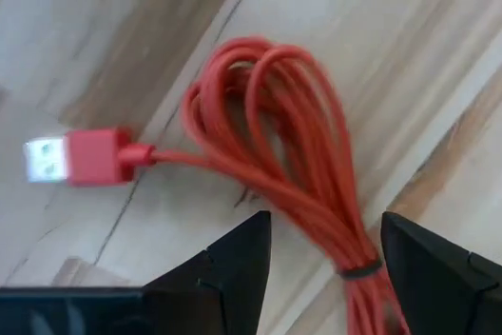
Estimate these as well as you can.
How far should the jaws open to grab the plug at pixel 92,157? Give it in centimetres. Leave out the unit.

1.5

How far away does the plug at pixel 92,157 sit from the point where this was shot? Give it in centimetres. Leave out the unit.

8.3

